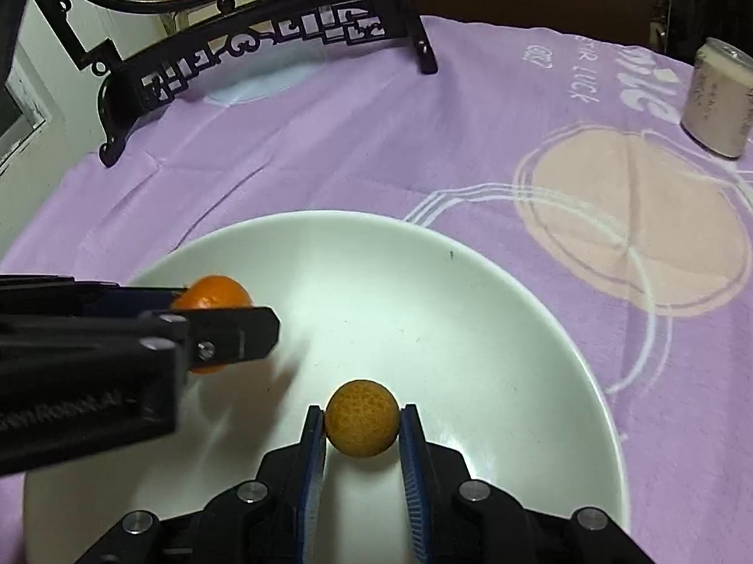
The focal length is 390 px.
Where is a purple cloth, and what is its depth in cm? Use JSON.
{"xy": [696, 267], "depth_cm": 15.3}
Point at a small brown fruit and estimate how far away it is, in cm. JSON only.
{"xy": [361, 415], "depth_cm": 11.2}
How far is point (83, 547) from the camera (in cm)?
13.1
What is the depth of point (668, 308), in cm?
14.8
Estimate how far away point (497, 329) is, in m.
0.139
